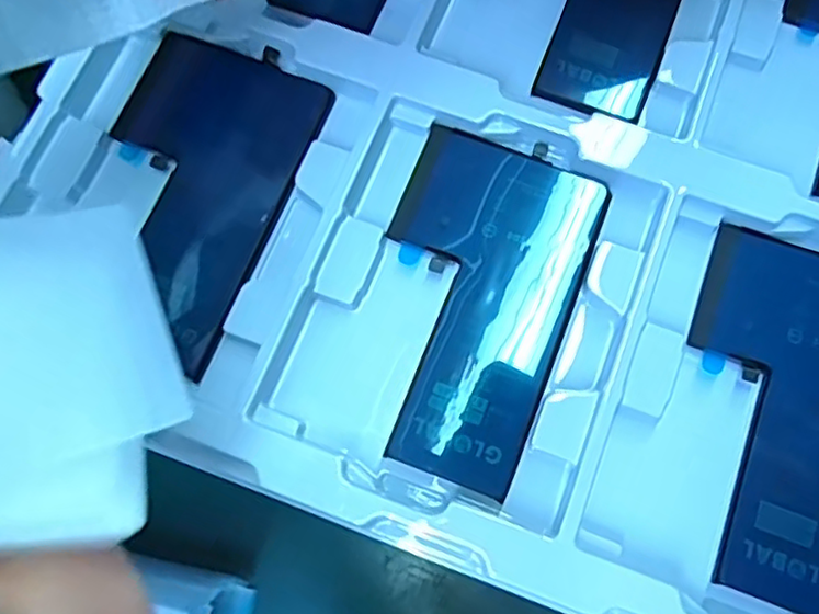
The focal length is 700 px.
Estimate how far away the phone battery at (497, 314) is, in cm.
22.8
